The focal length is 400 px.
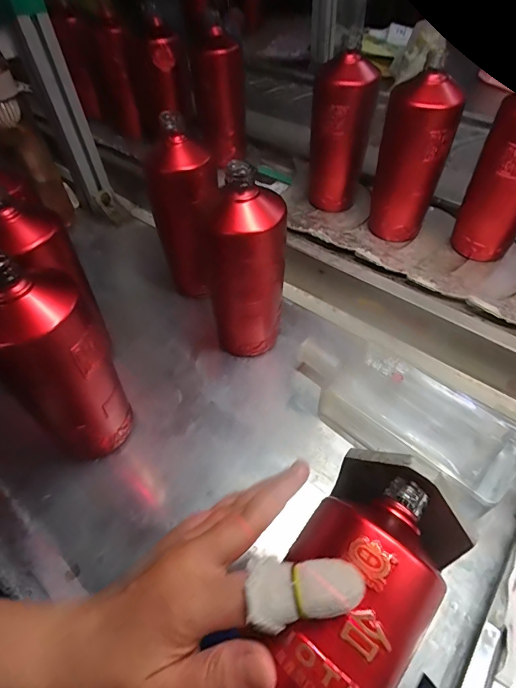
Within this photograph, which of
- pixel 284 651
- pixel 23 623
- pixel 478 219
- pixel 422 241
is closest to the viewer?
pixel 284 651

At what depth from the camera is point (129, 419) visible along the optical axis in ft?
1.337

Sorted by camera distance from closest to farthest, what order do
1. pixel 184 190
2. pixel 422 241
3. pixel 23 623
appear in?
pixel 23 623 → pixel 184 190 → pixel 422 241

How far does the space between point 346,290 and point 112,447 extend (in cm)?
37.6

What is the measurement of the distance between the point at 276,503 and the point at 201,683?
9.1 cm

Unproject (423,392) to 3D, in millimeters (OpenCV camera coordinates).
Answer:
(161, 47, 387)

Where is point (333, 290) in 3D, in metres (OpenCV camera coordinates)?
(0.113, -0.079, 0.594)

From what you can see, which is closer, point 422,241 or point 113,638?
point 113,638

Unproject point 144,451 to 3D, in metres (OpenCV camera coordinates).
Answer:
(-0.115, 0.110, 0.406)

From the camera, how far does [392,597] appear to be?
0.711 ft

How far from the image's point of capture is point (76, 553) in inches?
13.55

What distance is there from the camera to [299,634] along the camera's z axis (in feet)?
0.650

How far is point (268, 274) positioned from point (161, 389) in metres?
0.176

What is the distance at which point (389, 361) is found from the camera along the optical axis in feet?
1.351

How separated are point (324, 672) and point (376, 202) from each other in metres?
0.542

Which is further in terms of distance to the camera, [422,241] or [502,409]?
[422,241]

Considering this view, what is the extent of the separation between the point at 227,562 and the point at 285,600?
47mm

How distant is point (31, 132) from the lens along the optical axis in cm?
65.7

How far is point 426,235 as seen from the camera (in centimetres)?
58.8

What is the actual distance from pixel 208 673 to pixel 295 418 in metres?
0.262

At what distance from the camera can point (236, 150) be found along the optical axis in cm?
73.1

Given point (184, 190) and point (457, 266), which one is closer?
point (184, 190)

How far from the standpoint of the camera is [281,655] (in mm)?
196
